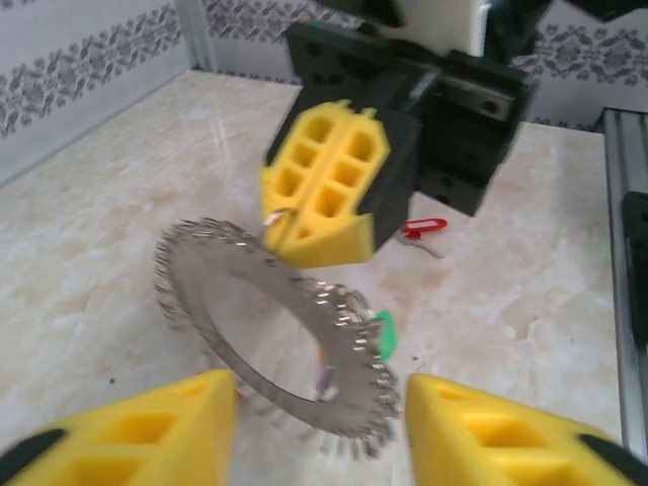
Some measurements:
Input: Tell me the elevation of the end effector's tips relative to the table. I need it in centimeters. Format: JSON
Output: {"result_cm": 20.3}
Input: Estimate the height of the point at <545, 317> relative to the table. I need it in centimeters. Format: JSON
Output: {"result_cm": 0.0}
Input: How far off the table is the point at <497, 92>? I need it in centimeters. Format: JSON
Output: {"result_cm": 22.8}
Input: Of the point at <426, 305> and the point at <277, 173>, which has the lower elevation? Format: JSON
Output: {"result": "point at <426, 305>"}
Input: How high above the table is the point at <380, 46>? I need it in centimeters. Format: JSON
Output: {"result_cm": 23.6}
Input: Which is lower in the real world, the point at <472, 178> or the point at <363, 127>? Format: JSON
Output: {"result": "point at <472, 178>"}
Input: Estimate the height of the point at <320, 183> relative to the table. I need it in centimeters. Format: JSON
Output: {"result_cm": 20.5}
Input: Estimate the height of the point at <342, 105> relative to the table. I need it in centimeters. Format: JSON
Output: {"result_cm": 22.4}
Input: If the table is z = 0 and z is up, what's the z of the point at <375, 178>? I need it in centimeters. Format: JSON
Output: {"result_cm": 20.9}
